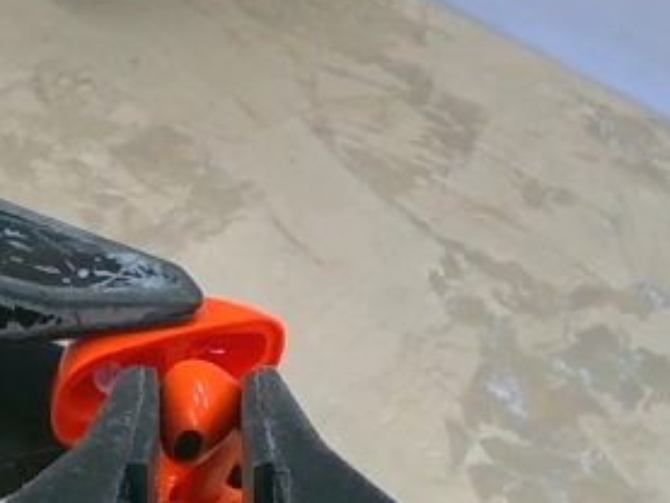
Given the spot at (431, 366) and the spot at (513, 182), the farther one from the lens is the spot at (513, 182).
The camera is separated from the spot at (538, 8) by 60 cm.
The spot at (480, 124) appears at a camera distance of 52 cm.
Given the spot at (530, 88) and the spot at (1, 344), the farther one from the lens is the spot at (530, 88).
In camera coordinates, the spot at (552, 95) has a depth of 55 cm.
The segment joining the spot at (480, 124) and the spot at (513, 182) has a length of 5 cm.
The real-world distance between the spot at (431, 366) and the spot at (538, 8) is approximately 30 cm.
